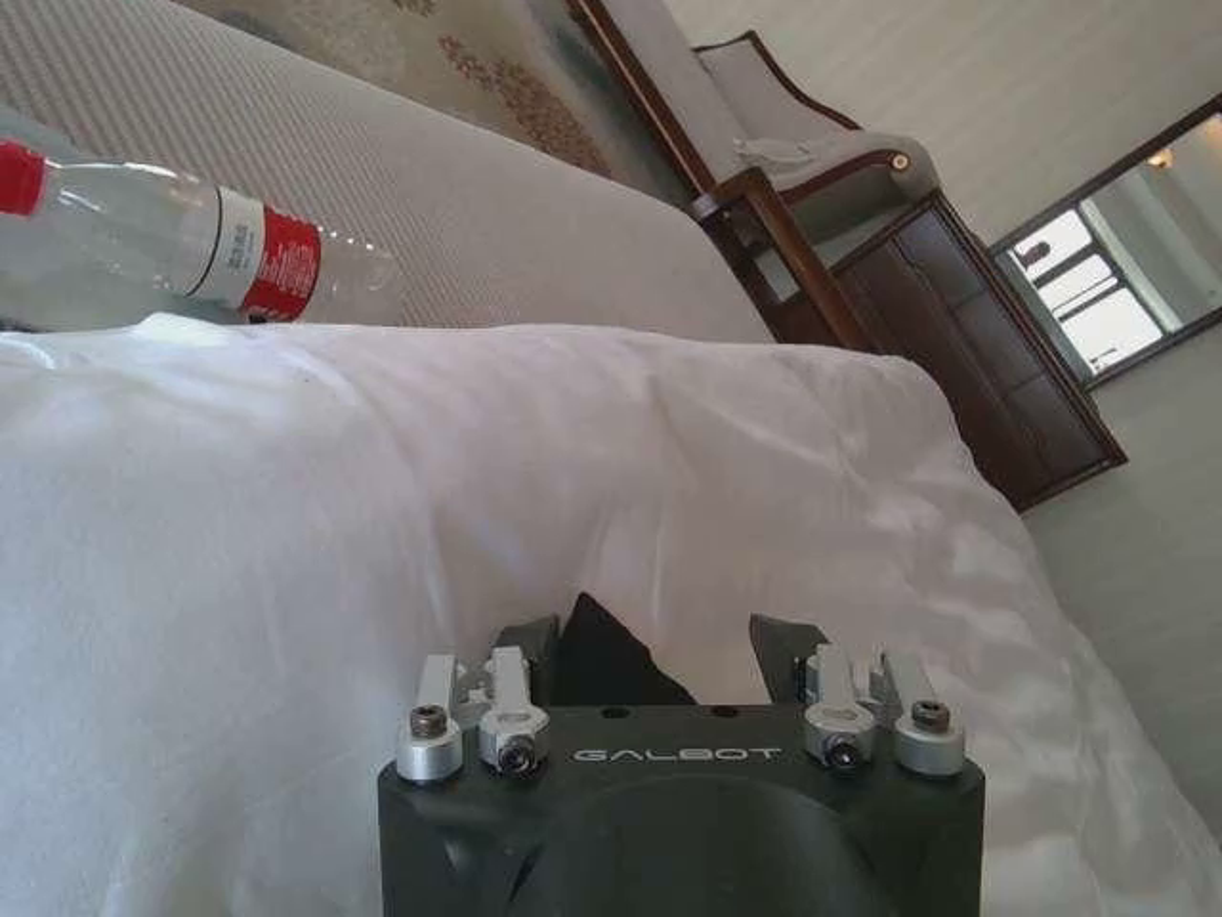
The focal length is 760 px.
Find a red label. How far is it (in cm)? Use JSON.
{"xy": [291, 262], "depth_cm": 42.0}
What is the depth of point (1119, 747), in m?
0.948
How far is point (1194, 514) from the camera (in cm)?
286.6
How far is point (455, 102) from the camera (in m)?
2.022
